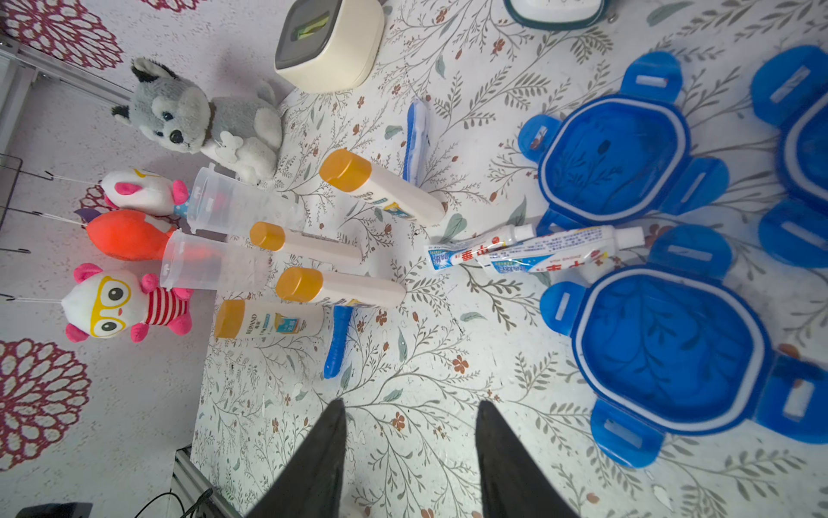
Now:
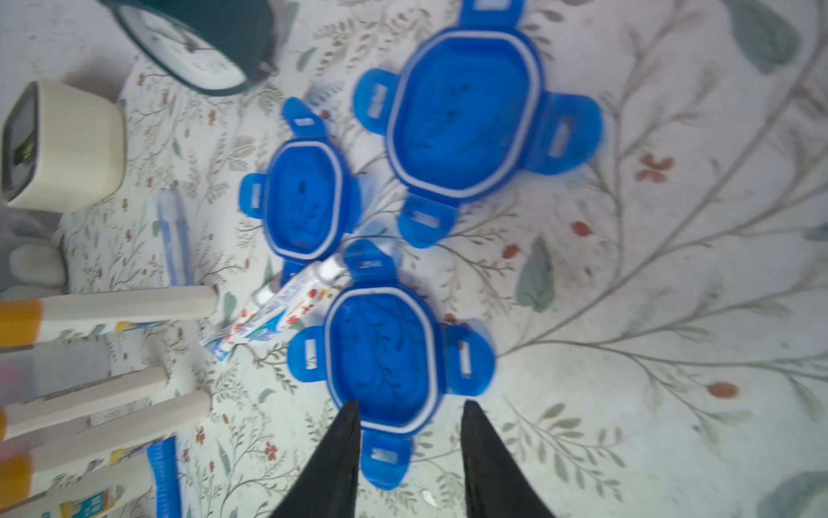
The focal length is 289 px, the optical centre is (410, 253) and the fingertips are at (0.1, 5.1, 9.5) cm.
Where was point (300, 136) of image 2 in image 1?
[631, 95]
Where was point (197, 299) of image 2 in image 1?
[435, 209]
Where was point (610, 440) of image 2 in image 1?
out of view
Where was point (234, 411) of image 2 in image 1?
[428, 315]
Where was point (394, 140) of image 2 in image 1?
[801, 134]
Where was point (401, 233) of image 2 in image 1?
[757, 237]
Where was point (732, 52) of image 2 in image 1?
out of view
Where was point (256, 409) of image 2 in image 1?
[456, 324]
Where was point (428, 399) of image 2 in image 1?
[724, 414]
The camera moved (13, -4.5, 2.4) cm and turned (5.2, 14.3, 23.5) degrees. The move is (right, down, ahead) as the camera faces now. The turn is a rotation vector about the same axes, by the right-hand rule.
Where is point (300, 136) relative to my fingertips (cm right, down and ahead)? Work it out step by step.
In image 1: (631, 95)
Lens distortion: small
Corrected for the turn = (631, 95) rotated by (-5.2, -14.3, -23.5) degrees = (467, 93)
Shift in x = 467 − 300 = 167 px
Pixels from centre = 467 − 410 = 57 px
Depth = (focal length × move right − pixels from centre × move ahead) ÷ shift = (289 × 13 − 57 × 2.4) ÷ 167 = (3757 − 136.8) ÷ 167 = 3620.2 ÷ 167 = 21.7 cm
Right of the camera ≈ -8.2 cm
Down from the camera ≈ -8.2 cm
From the fingertips = (right, down, depth) − fingertips = (-8.2, -8.2, 21.7) − (0.1, 5.1, 9.5) = (-8.3, -13.3, 12.2) cm
If I closed now, would that point be between the fingertips? no
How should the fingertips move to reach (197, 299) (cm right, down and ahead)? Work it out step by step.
In image 1: (435, 209)
Lens distortion: small
Corrected for the turn = (435, 209) rotated by (-5.2, -14.3, -23.5) degrees = (350, 243)
Shift in x = 350 − 197 = 153 px
Pixels from centre = 350 − 410 = -60 px
Depth = (focal length × move right − pixels from centre × move ahead) ÷ shift = (289 × 13 − (-60) × 2.4) ÷ 153 = (3757 − (-144)) ÷ 153 = 3901 ÷ 153 = 25.5 cm
Right of the camera ≈ -18.8 cm
Down from the camera ≈ 3.8 cm
From the fingertips = (right, down, depth) − fingertips = (-18.8, 3.8, 25.5) − (0.1, 5.1, 9.5) = (-18.9, -1.3, 16.0) cm
If I closed now, would that point be between the fingertips? no
